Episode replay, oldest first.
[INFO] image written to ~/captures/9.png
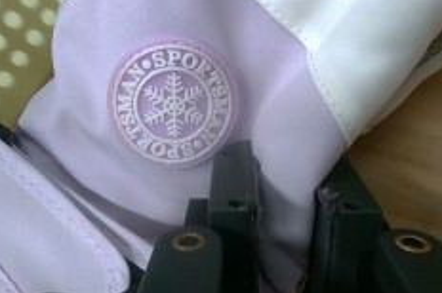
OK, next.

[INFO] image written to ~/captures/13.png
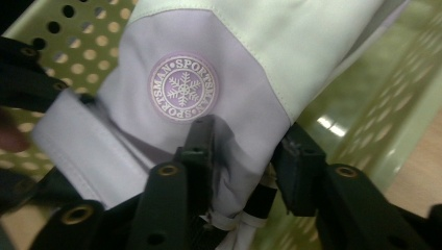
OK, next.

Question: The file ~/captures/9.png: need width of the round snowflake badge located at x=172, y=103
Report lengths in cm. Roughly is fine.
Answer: 3

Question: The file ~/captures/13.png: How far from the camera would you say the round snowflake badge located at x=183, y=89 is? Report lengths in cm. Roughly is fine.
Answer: 9

